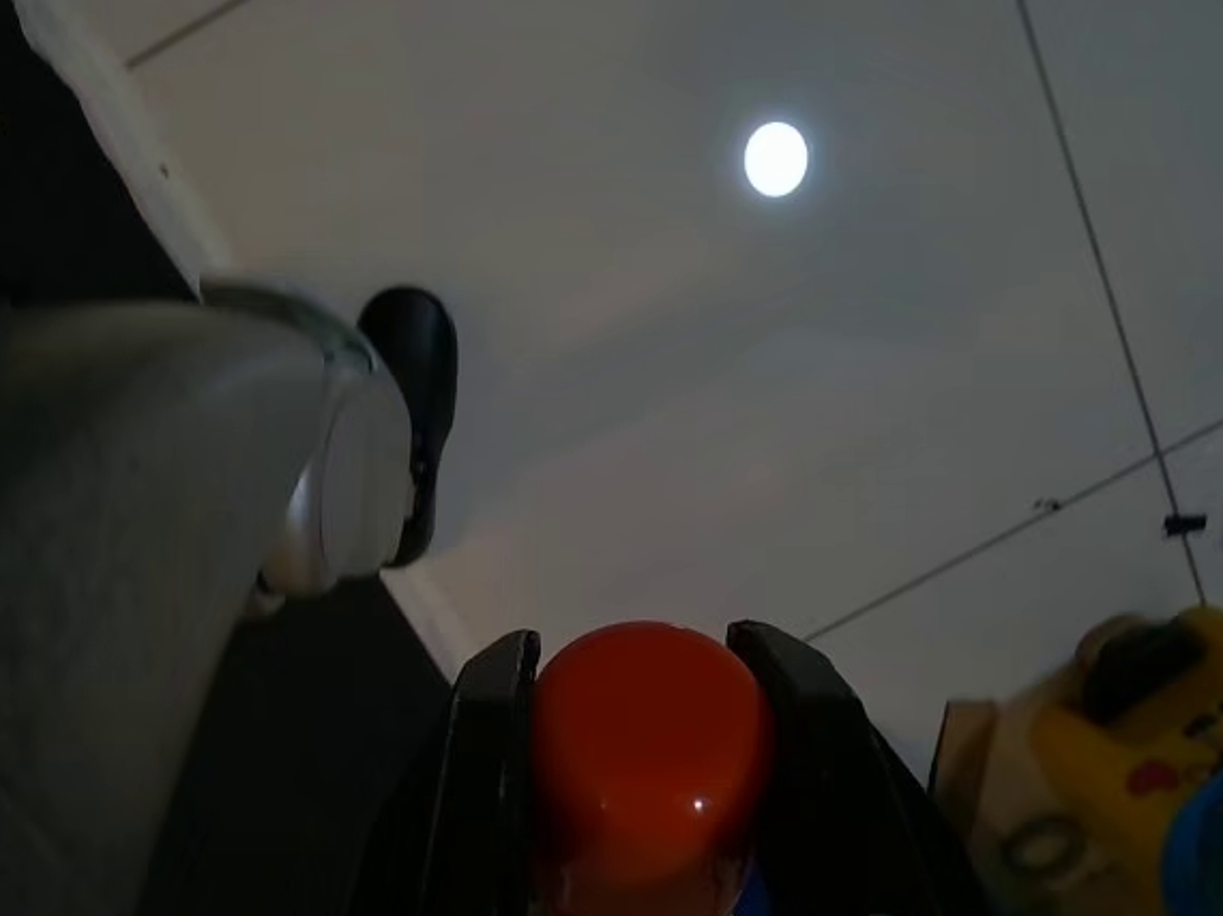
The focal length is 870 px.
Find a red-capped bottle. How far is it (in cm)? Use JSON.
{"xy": [644, 781], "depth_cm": 7.8}
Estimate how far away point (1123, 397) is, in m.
0.657
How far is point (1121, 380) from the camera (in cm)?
65.4
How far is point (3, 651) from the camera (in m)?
0.102
